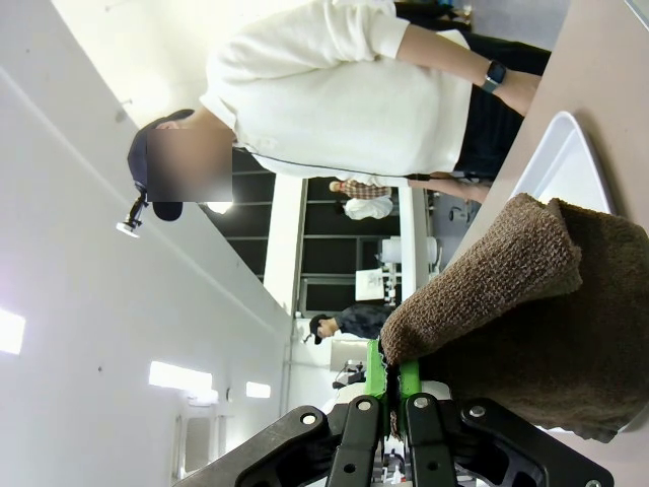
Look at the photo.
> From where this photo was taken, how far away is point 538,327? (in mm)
128 mm
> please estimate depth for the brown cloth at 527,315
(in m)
0.129 m
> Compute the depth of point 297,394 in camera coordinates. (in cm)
580.5 cm
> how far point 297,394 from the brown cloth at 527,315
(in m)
6.131 m
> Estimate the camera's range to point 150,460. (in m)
2.191 m
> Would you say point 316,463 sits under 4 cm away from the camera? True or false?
false
